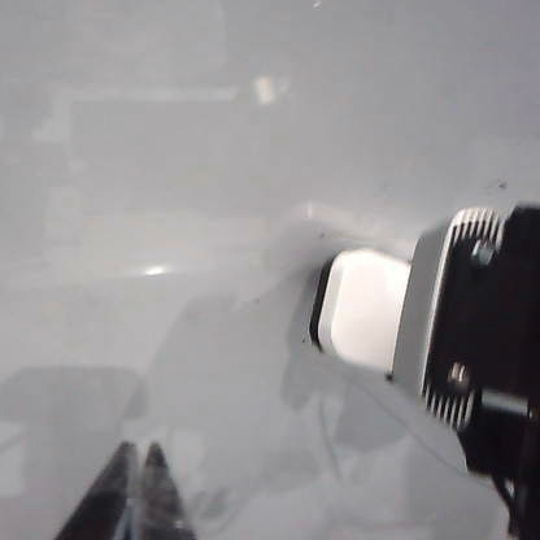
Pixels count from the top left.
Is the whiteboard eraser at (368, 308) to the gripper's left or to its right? right
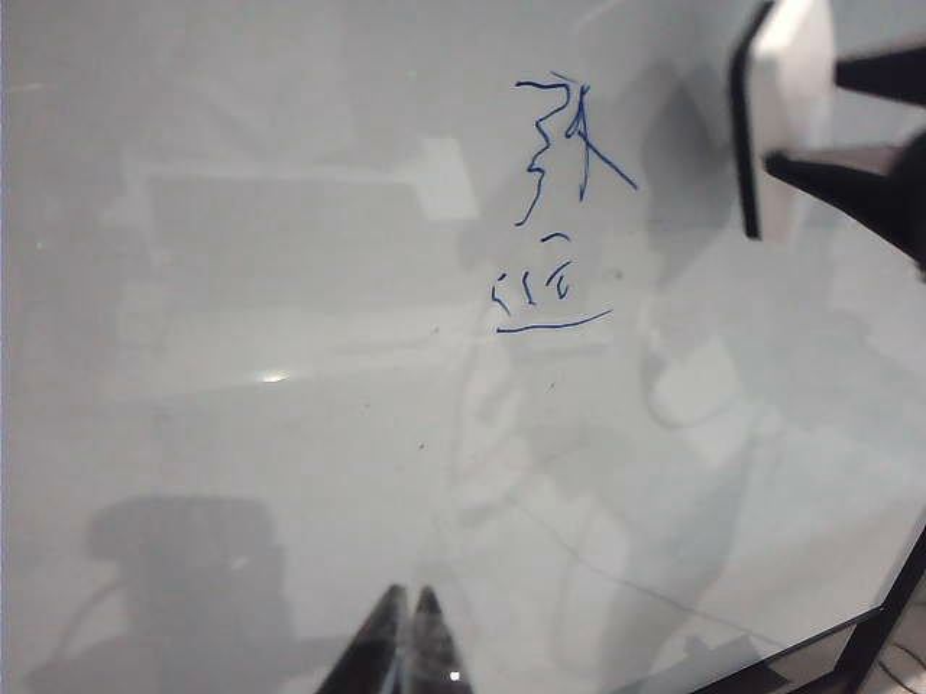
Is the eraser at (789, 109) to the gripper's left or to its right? right
